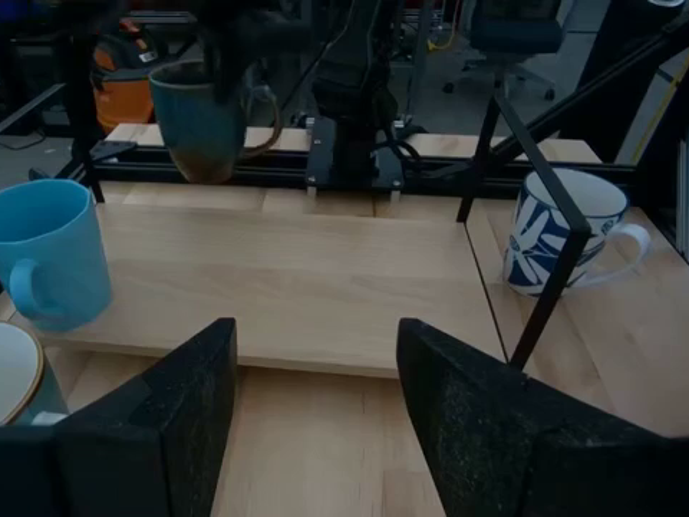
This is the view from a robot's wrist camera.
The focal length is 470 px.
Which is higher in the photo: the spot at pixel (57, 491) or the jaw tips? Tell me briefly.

The jaw tips are higher in the photo.

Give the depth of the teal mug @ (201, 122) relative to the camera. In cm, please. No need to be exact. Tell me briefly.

It's about 46 centimeters away.

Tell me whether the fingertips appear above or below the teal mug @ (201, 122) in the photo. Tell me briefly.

In the photo, the fingertips are below the teal mug @ (201, 122).

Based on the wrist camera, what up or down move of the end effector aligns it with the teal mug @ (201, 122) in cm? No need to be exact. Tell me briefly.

It's 3 centimeters up.

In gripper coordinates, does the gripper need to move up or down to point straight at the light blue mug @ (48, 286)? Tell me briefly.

Move down.

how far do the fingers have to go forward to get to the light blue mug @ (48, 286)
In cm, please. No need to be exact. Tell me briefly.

21 centimeters ahead.

